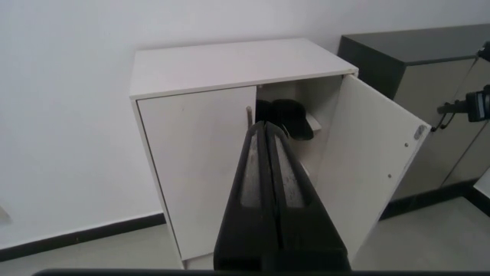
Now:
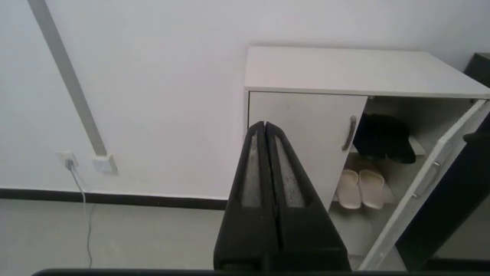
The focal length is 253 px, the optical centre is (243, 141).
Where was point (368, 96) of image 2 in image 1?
[257, 86]
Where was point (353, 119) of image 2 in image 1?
[249, 109]
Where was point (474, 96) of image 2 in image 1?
[341, 72]
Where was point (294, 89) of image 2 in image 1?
[182, 90]
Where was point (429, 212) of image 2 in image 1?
hidden
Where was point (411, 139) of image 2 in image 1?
[308, 116]
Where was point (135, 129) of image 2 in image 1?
[21, 164]
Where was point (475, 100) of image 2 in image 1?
[344, 75]
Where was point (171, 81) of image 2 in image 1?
[53, 101]
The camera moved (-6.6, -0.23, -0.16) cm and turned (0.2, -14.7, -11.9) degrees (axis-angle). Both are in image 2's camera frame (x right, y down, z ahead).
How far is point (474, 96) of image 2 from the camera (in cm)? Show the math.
In image 1: (341, 72)
Lens distortion: small
Corrected for the turn = (341, 72) rotated by (-0.2, 14.7, 11.9) degrees = (440, 95)
Shift in x = 440 − 474 = -34 px
Pixels from centre = 440 − 243 = 197 px
Depth = (focal length × move right − pixels from centre × move ahead) / shift = (253 × (-6.6) − 197 × (-0.16)) / (-34) = (-1669.8 − (-31.52)) / (-34) = -1638.28 / (-34) = 48.2 cm
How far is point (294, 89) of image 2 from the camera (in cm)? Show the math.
In image 1: (182, 90)
Lens distortion: small
Corrected for the turn = (182, 90) rotated by (-0.2, 14.7, 11.9) degrees = (259, 87)
Shift in x = 259 − 294 = -35 px
Pixels from centre = 259 − 243 = 16 px
Depth = (focal length × move right − pixels from centre × move ahead) / shift = (253 × (-6.6) − 16 × (-0.16)) / (-35) = (-1669.8 − (-2.56)) / (-35) = -1667.24 / (-35) = 47.6 cm
